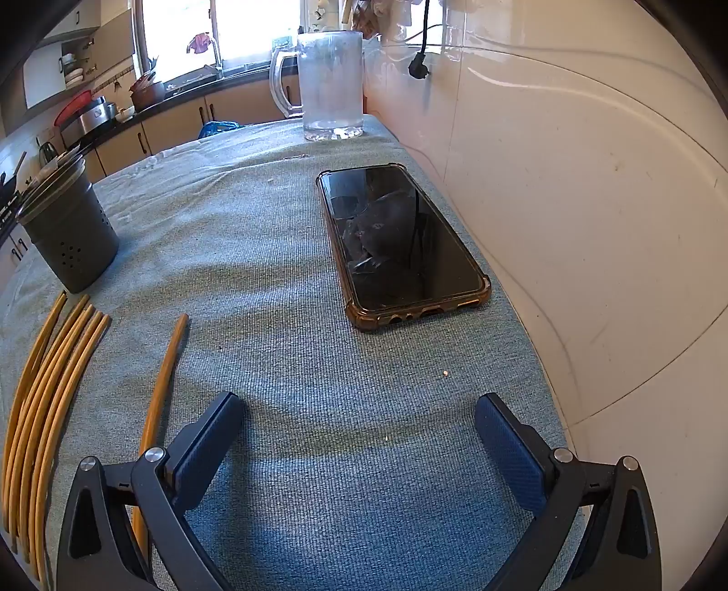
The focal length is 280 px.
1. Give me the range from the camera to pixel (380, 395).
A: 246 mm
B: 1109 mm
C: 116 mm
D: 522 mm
C
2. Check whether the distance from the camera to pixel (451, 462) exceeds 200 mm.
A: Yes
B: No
B
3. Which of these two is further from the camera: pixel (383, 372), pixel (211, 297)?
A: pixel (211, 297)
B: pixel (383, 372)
A
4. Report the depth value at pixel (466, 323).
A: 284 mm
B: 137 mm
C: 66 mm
B
